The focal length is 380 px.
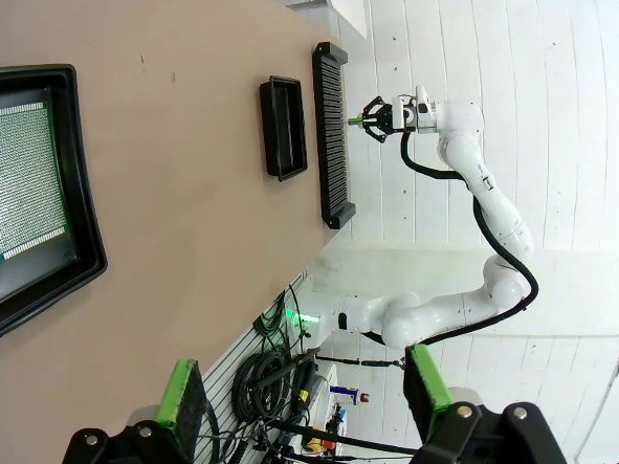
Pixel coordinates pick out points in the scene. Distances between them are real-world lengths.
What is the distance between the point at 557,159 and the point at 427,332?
1349mm

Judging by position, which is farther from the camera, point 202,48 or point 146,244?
point 202,48

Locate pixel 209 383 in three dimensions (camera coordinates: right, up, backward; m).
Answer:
(-0.215, -0.325, -0.751)

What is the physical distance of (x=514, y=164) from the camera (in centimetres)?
178.5

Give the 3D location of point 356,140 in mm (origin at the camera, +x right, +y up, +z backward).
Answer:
(269, 523, -2118)

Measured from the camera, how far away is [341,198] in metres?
1.076

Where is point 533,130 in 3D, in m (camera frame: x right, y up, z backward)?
(1.172, 0.542, -1.699)

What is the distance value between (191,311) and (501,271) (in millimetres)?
802

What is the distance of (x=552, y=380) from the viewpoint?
1931 millimetres

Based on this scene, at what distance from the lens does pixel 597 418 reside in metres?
1.864

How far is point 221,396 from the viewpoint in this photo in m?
0.792

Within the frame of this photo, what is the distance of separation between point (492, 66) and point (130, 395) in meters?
2.069

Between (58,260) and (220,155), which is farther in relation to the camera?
(220,155)

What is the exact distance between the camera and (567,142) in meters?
1.637

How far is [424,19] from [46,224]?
6.795 feet

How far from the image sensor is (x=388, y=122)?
92.3cm

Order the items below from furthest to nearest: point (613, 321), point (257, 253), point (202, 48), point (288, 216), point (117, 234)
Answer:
point (613, 321) → point (288, 216) → point (257, 253) → point (202, 48) → point (117, 234)

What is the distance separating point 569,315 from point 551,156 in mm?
898

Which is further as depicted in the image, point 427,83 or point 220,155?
point 427,83

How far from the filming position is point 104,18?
305 mm

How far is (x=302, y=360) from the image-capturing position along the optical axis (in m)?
1.171

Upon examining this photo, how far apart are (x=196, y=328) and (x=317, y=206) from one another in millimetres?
531

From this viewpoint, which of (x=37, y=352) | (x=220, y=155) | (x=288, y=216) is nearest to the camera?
(x=37, y=352)
